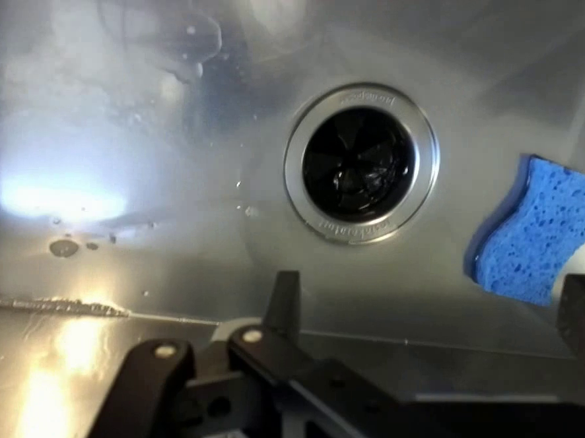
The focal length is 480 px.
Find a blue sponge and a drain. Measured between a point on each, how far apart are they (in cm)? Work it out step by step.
Blue sponge: at (542, 230), depth ≈ 38.8 cm
Drain: at (360, 165), depth ≈ 39.4 cm
Gap in the image plane ≈ 15.5 cm
Depth gap = 39.4 - 38.8 = 0.6 cm
Straight-line distance = √(gap in the image plane² + depth gap²) = √(15.5² + 0.6²) = 15.5 cm
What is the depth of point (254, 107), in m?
0.324
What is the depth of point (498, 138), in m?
0.377
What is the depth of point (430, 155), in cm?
37.1
